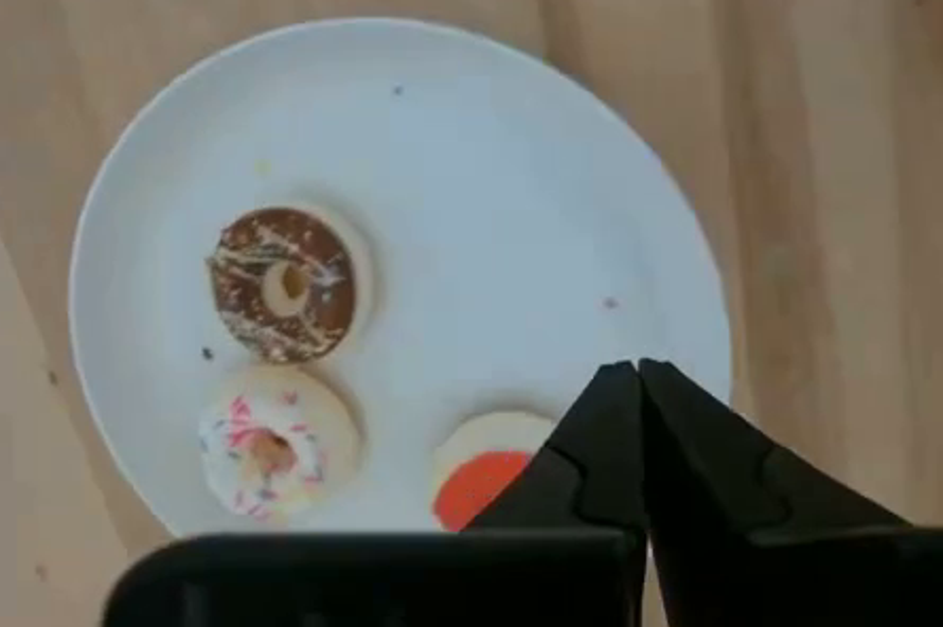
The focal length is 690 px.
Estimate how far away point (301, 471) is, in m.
0.210
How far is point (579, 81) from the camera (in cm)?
19.5
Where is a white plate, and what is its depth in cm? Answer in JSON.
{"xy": [386, 117], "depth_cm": 19.8}
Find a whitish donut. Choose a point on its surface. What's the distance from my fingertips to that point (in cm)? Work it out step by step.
Where the fingertips would meet: at (628, 379), depth ≈ 11.0 cm
Whitish donut: at (278, 433), depth ≈ 20.9 cm
Forward = object depth - fingertip depth = 20.9 - 11.0 = 9.9 cm
Right of the fingertips ≈ -9.8 cm
Down from the fingertips ≈ 3.4 cm
Total distance = sqrt(forward^2 + right^2 + down^2) = sqrt(9.9^2 + (-9.8)^2 + 3.4^2) = 14.3 cm
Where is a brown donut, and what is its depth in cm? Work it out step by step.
Position in the image: (285, 284)
Edges: (271, 209), (296, 362)
Size in pixels = sqrt((296 - 271)^2 + (362 - 209)^2) = 155 px
Actual size ≈ 4.5 cm
Depth = focal length * actual size / size in pixels = 690 * 4.5 / 155 = 20.0 cm
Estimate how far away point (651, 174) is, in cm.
17.8
